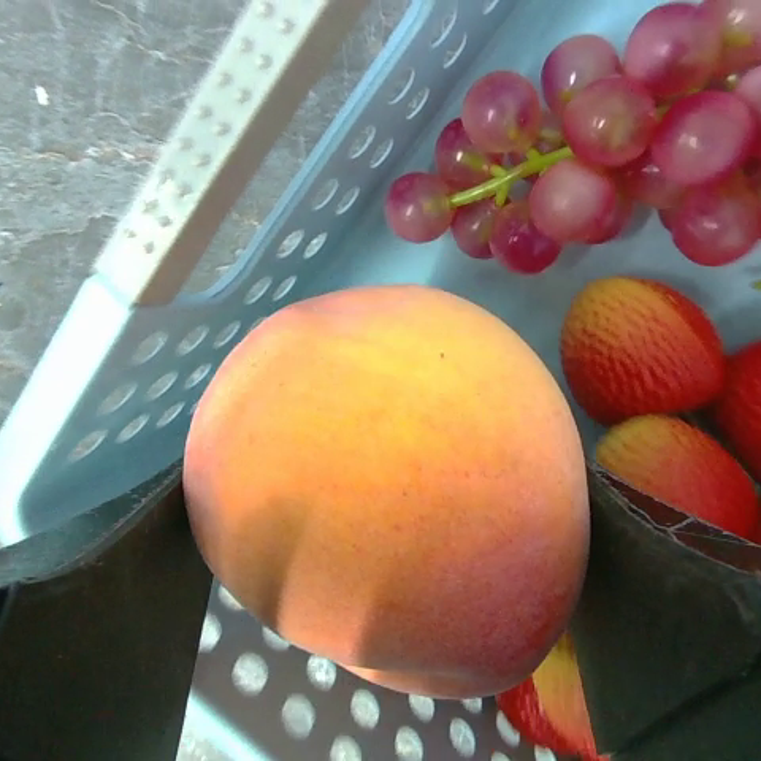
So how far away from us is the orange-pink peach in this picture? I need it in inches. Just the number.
4
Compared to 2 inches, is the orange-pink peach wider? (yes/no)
Yes
